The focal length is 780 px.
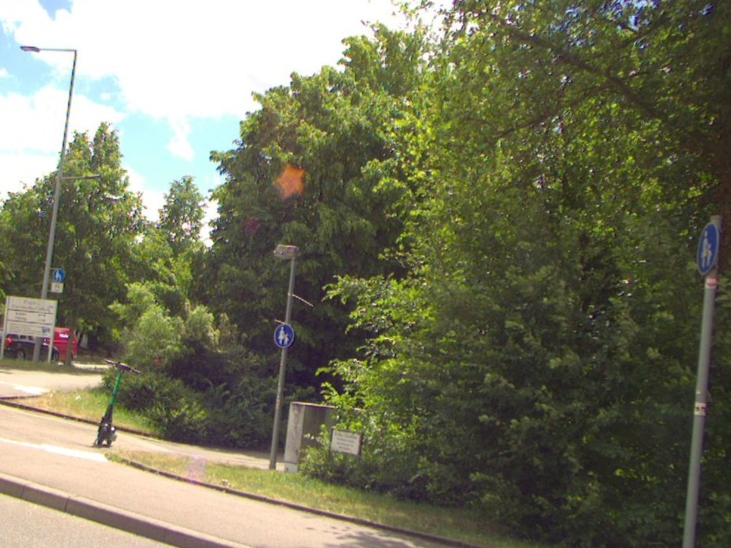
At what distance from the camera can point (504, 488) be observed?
8.22 meters

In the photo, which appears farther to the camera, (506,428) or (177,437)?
(177,437)

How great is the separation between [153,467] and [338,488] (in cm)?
350

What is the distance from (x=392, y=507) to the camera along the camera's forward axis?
31.2 feet

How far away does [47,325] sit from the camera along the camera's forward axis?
23185 mm

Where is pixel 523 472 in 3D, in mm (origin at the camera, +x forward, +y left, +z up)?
(8202, -1543, -1926)

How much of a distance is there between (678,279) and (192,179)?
97.8 ft

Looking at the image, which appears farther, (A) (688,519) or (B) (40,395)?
(B) (40,395)

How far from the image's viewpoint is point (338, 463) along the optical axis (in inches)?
487

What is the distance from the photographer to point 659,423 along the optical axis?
8071mm

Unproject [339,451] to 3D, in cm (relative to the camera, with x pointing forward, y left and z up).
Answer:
(1248, 42, -271)

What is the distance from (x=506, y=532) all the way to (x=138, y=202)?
2061 cm

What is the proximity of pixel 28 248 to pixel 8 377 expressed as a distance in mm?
7582

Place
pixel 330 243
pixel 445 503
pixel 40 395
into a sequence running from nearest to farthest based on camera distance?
pixel 445 503
pixel 40 395
pixel 330 243

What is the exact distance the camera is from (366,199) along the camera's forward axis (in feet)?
76.9

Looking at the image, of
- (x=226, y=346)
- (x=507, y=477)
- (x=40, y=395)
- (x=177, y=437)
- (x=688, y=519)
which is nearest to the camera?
(x=688, y=519)

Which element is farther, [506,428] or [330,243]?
[330,243]

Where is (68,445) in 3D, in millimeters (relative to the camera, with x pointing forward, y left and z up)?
(10215, 4091, -2279)

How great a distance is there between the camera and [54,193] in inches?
1019

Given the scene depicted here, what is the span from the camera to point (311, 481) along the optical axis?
1203cm

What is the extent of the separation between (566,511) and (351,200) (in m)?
16.1

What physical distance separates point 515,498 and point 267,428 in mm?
13031

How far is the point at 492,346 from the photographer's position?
817 cm
